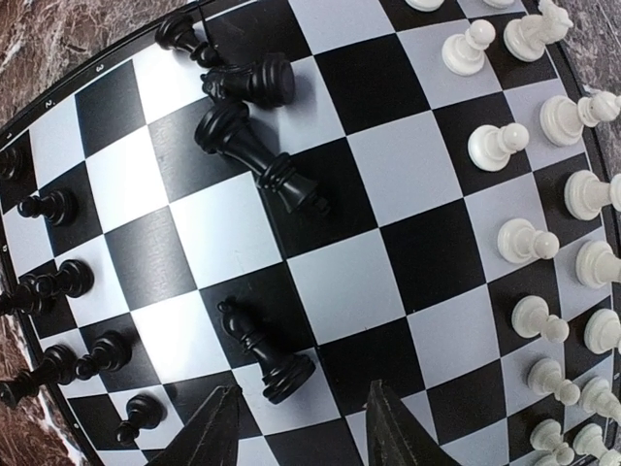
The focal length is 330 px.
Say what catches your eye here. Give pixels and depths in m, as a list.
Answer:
- black bishop [259, 351]: 0.103 m

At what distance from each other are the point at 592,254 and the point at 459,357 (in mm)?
67

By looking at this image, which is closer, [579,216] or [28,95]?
[579,216]

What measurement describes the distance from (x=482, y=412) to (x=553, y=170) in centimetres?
9.9

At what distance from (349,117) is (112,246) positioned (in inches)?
3.86

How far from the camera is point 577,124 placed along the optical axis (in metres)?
0.086

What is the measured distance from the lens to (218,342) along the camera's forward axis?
0.367ft

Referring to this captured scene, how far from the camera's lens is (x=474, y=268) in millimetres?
104

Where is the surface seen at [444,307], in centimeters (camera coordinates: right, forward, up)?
(4.9, 10.6, -2.5)

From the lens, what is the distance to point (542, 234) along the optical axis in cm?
8.2

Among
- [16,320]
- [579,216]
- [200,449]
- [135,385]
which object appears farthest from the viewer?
[16,320]

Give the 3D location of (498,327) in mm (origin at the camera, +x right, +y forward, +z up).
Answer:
(72, 105, -35)

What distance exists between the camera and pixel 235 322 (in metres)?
0.107

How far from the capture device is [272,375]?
0.099m

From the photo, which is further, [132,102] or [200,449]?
[132,102]

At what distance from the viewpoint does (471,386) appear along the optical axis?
0.107 metres

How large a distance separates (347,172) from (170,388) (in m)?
0.105

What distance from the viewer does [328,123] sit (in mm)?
105
